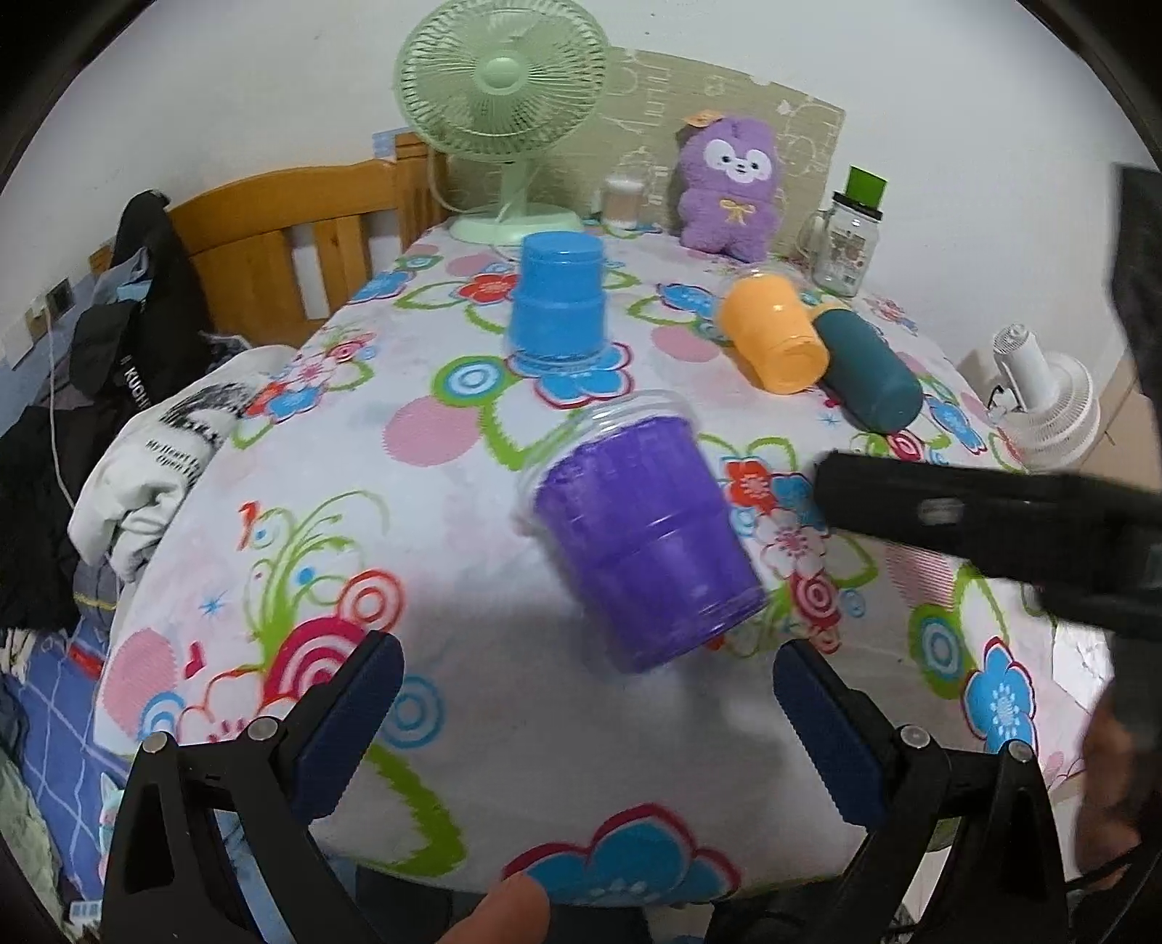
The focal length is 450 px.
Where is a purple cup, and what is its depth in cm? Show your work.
Position in the image: (640, 538)
Opposite edges: (583, 414), (699, 645)
Size in pixels = √((699 − 583)² + (645 − 414)²) = 258 px
Real size ≈ 8.4 cm
Distance from the camera = focal length × real size / size in pixels = 450 × 8.4 / 258 = 14.7 cm
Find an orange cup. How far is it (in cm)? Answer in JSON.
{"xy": [778, 342], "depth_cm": 26.0}
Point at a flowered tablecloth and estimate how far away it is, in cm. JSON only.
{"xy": [451, 625], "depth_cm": 16.5}
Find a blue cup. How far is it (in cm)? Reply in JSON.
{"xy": [560, 306], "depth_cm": 25.1}
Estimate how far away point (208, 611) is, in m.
0.15
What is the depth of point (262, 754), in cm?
5.5
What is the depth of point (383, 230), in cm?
56.0
